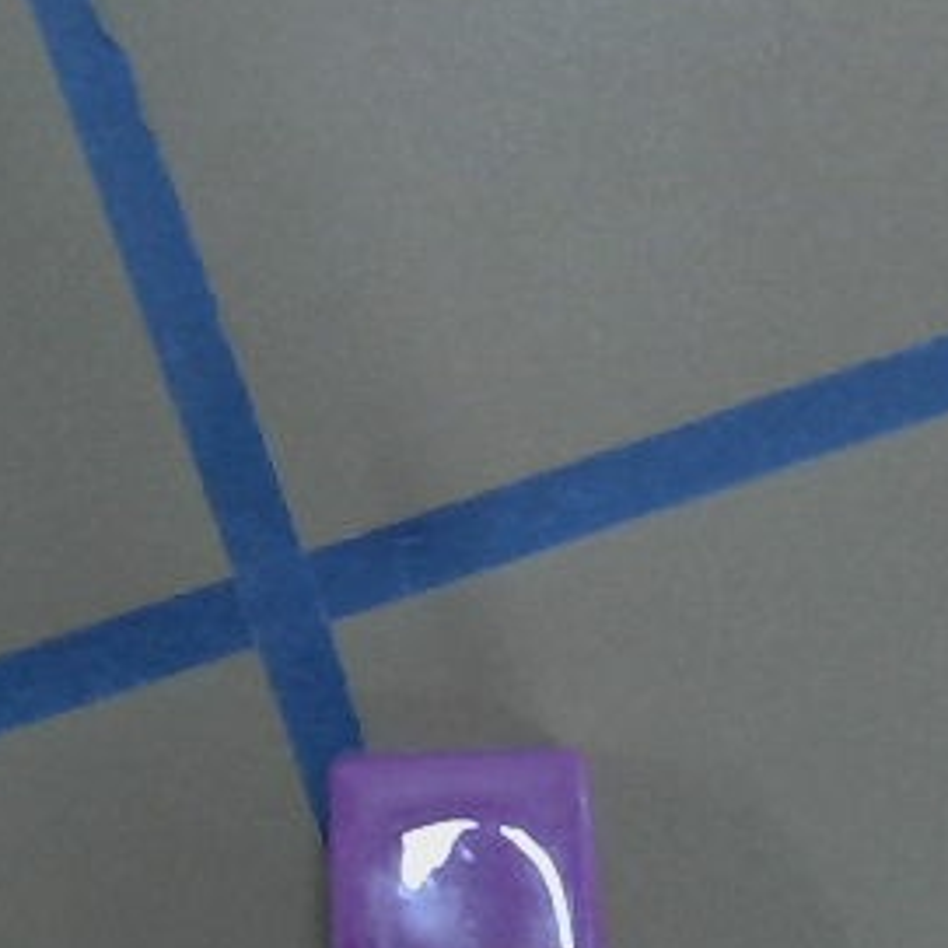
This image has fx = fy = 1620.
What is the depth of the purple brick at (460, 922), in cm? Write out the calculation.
Physical span ≈ 3.1 cm
Opposite edges: (334, 927), (596, 917)
Span in the image = sqrt((596 - 334)^2 + (927 - 917)^2) = 262 px
Distance from the camera = focal length * physical span / span in the image = 1620 * 3.1 / 262 = 19.2 cm
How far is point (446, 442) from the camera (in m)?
0.218
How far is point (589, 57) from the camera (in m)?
0.219
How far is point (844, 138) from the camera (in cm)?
21.7
